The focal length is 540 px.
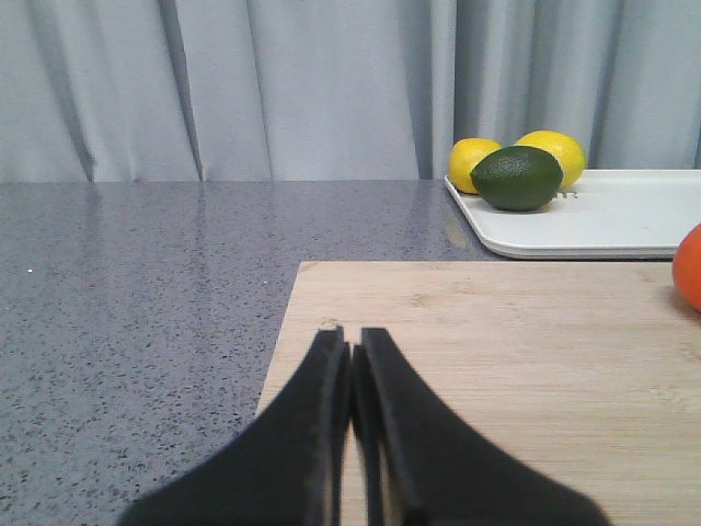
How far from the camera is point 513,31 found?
2.178 feet

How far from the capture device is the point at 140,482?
0.216 m

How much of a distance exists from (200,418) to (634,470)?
0.182 metres

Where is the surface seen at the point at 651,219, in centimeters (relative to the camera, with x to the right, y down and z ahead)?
(28.6, -1.8, 51.7)

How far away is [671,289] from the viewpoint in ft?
1.124

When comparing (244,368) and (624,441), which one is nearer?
(624,441)

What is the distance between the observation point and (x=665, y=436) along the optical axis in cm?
21.4

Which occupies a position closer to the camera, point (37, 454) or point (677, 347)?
point (37, 454)

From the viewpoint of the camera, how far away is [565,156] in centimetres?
57.9

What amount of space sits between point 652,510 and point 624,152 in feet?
2.067

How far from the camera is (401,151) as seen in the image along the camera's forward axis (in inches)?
26.95

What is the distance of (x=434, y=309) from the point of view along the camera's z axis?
318mm

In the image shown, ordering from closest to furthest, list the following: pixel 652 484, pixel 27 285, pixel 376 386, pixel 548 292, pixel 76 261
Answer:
pixel 376 386 < pixel 652 484 < pixel 548 292 < pixel 27 285 < pixel 76 261

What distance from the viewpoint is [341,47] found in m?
0.637

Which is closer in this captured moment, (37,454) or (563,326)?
(37,454)

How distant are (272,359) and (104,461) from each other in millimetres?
83

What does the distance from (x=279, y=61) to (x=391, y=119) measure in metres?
0.152

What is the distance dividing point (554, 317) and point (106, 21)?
57.3 cm

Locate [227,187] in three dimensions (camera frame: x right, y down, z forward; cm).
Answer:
(-15.2, -6.2, 65.8)

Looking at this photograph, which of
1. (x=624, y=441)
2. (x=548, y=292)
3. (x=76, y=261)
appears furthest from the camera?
(x=76, y=261)

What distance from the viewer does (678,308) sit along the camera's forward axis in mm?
318

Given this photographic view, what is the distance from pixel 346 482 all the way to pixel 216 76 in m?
0.543

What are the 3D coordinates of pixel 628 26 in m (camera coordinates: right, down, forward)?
(0.344, -0.263, 0.674)
